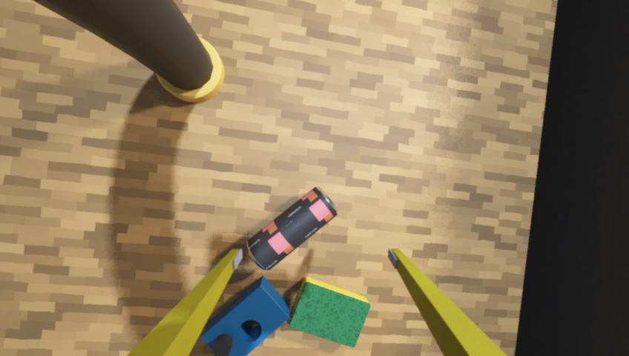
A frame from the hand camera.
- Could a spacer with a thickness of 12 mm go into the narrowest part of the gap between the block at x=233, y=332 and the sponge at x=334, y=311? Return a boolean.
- false
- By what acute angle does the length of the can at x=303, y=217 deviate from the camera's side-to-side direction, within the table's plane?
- 38 deg
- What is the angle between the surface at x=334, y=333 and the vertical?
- 90 deg
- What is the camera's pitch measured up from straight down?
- 7 deg
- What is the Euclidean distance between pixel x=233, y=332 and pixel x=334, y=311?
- 147 mm
